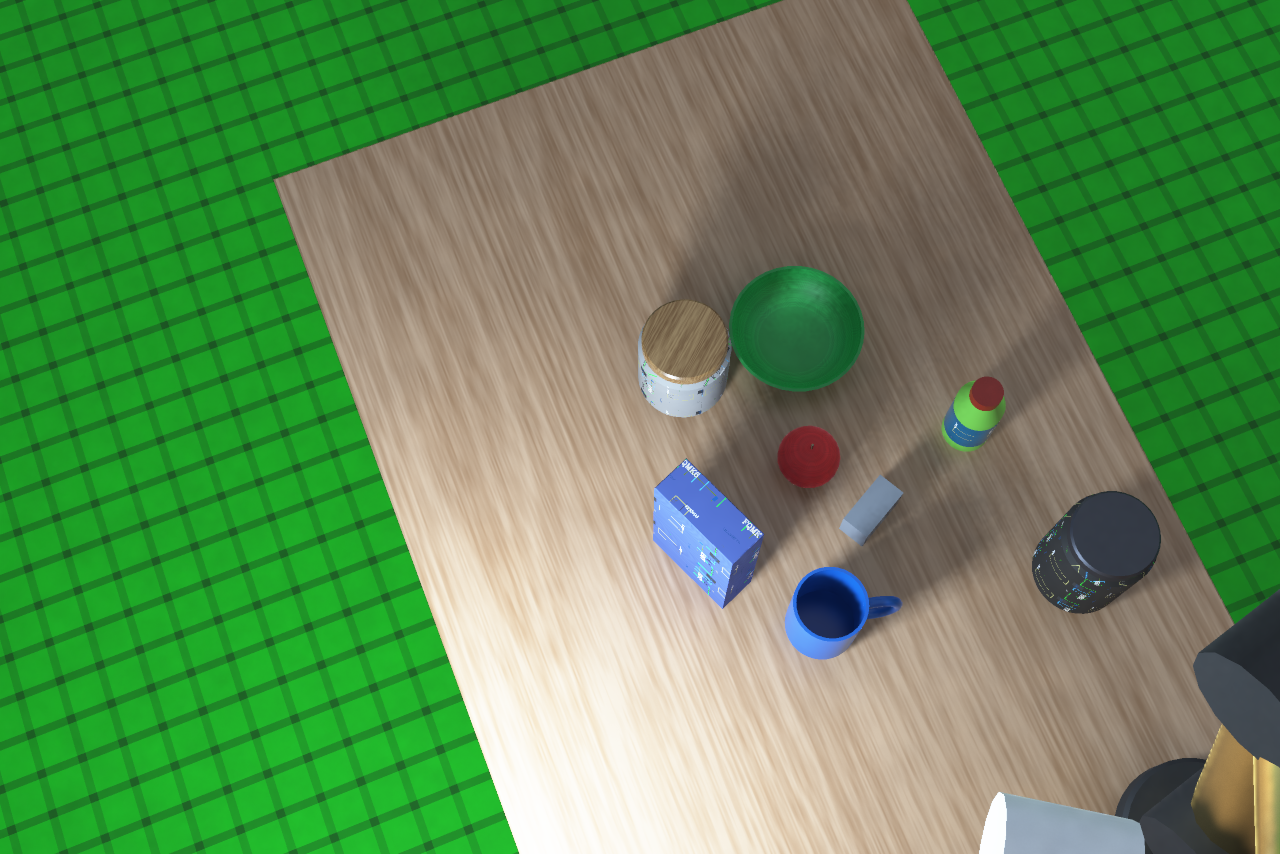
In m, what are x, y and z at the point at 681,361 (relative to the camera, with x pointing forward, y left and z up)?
(1.514, -0.039, 0.062)

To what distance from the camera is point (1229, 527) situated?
233.5 centimetres

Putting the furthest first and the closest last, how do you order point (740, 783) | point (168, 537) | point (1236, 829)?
point (168, 537) > point (740, 783) > point (1236, 829)

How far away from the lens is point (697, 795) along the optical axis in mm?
1489

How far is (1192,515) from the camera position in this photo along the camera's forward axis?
234.1 centimetres

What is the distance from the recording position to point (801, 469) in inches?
60.55

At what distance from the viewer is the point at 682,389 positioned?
1525 mm

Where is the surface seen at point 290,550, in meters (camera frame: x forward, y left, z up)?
(2.327, 0.507, -0.179)

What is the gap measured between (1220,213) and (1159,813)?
140.7 cm

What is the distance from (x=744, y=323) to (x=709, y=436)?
0.122 metres

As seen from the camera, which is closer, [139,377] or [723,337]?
[723,337]

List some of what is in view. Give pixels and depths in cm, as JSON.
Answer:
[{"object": "bottle", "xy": [974, 414], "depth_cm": 151.3}, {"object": "bowl", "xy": [796, 328], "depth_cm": 163.3}]

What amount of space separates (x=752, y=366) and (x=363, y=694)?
0.936 meters

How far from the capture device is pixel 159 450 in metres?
2.376

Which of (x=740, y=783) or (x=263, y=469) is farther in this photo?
(x=263, y=469)

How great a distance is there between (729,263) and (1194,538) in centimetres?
103.2

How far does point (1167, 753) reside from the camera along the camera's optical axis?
1.501m

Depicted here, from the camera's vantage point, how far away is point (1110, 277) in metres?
2.461
